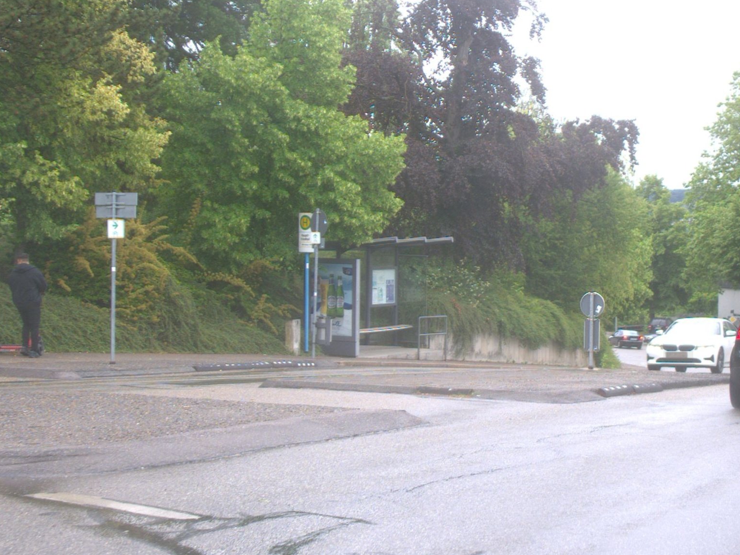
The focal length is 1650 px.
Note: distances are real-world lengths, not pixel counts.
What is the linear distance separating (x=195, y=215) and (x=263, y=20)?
1050cm

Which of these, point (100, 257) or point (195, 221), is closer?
point (100, 257)

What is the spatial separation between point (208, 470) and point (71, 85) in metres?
20.8

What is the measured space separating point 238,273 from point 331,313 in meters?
3.26

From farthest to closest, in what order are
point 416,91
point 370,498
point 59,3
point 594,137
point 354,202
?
point 594,137 → point 416,91 → point 354,202 → point 59,3 → point 370,498

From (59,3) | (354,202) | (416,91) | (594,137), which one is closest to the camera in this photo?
(59,3)

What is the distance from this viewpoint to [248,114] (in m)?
36.5

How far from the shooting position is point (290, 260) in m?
38.3

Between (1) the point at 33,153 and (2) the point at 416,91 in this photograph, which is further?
(2) the point at 416,91

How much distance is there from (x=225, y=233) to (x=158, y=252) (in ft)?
12.6

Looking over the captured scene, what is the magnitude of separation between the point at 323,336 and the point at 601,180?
1379 centimetres

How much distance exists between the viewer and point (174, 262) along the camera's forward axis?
33398 mm

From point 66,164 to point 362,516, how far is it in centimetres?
2182

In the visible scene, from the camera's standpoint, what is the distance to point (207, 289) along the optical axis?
36695 mm

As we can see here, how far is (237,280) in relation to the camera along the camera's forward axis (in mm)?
38360

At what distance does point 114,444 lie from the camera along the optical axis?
12455mm

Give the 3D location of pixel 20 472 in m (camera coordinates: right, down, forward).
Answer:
(-2.38, 1.32, 11.23)

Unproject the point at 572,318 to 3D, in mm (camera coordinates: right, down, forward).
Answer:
(6514, 1298, 53298)

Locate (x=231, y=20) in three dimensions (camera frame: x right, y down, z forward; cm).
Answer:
(-383, -705, 4542)

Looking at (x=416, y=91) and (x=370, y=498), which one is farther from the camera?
(x=416, y=91)

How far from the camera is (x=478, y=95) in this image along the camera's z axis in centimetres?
4731

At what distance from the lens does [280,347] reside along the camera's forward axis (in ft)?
121

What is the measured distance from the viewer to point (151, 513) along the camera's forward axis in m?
9.59
